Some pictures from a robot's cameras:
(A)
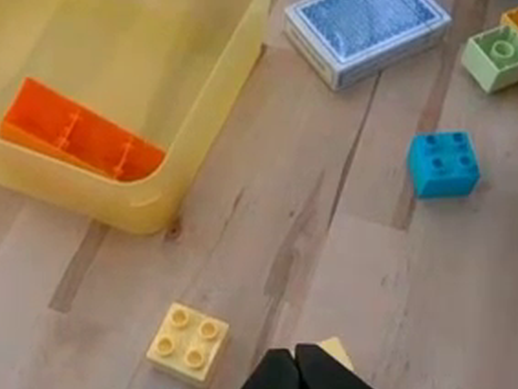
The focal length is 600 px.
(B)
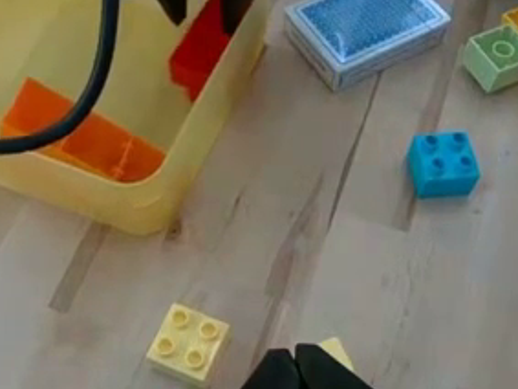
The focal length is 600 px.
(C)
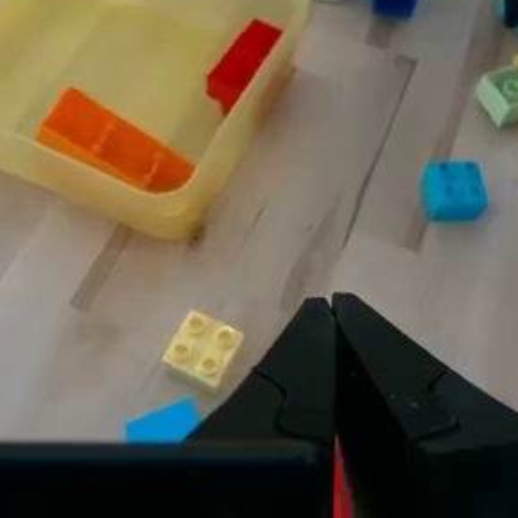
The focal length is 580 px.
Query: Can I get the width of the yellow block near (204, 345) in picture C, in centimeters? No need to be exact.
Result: 3
